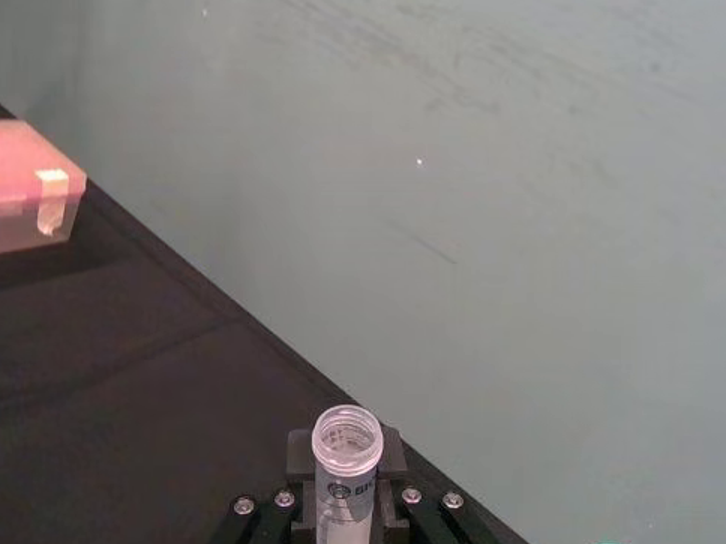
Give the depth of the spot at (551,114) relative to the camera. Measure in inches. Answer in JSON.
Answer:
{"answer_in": 24.5}
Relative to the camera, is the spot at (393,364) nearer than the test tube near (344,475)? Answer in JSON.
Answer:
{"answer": false}
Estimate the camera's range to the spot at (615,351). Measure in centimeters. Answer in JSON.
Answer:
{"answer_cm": 65.3}
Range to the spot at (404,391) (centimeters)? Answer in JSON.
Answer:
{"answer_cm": 80.0}
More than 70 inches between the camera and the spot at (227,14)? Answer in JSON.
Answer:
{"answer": false}
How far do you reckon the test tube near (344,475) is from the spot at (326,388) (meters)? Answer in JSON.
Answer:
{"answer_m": 0.265}
